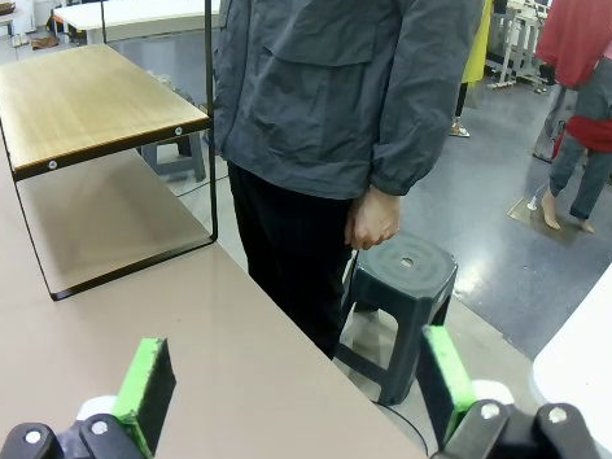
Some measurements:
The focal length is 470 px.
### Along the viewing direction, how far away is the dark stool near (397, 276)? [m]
Along the camera's viewing axis, the dark stool near (397, 276) is 1.23 m out.

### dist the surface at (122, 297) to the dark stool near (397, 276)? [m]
A straight line from the surface at (122, 297) to the dark stool near (397, 276) would be 0.88 m long.

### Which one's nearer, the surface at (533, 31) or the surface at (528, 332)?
In the depth comparison of the surface at (533, 31) and the surface at (528, 332), the closer one is the surface at (528, 332).

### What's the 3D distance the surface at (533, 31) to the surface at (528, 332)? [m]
The surface at (528, 332) lies at a distance from the surface at (533, 31) of about 4.00 m.

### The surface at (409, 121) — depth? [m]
The estimated depth of the surface at (409, 121) from the camera is 0.57 m.

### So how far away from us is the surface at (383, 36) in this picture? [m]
Along the camera's viewing axis, the surface at (383, 36) is 0.56 m out.

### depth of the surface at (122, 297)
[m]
In this image, the depth of the surface at (122, 297) is roughly 0.47 m.

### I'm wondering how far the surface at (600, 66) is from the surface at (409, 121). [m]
A string stretched from the surface at (409, 121) to the surface at (600, 66) would measure 1.83 m.

